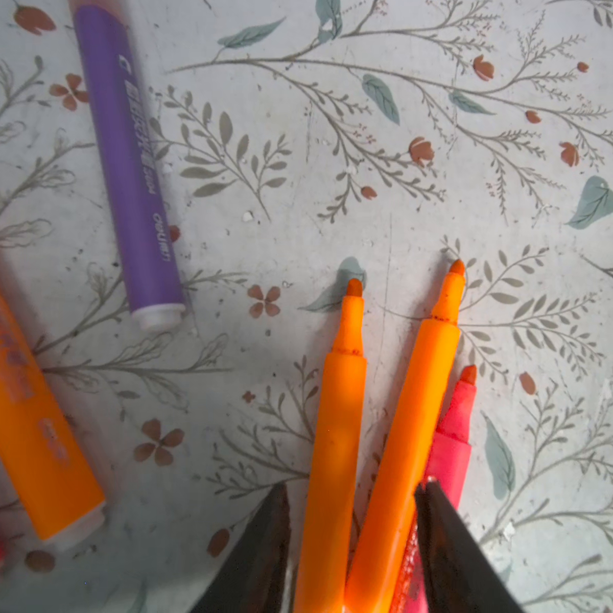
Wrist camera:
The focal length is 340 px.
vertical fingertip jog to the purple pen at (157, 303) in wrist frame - up 4 centimetres
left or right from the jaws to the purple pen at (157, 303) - left
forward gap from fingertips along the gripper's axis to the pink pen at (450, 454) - 2 centimetres
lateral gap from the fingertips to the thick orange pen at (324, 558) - left 1 centimetre
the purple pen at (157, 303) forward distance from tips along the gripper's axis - 3 centimetres
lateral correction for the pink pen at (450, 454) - right 3 centimetres
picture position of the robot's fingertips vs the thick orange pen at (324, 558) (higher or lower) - higher
